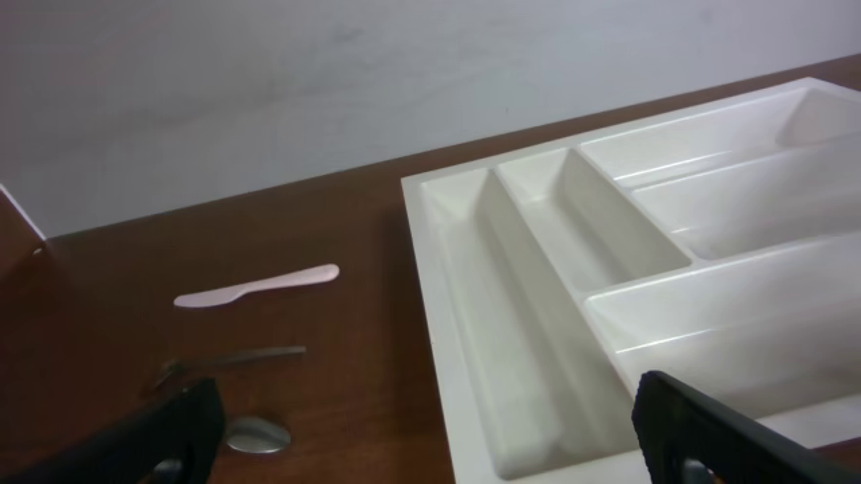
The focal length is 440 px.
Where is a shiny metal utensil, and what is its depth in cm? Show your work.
Position in the image: (256, 436)
Opposite edges: (256, 453), (260, 419)
Span in the image = sqrt((260 - 256)^2 + (453 - 419)^2) = 34 px
True span ≈ 2.1 cm
Distance = focal length * true span / span in the image = 440 * 2.1 / 34 = 27.2 cm
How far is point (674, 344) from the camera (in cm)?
28.3
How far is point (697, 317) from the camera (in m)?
0.280
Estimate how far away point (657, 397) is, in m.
0.087
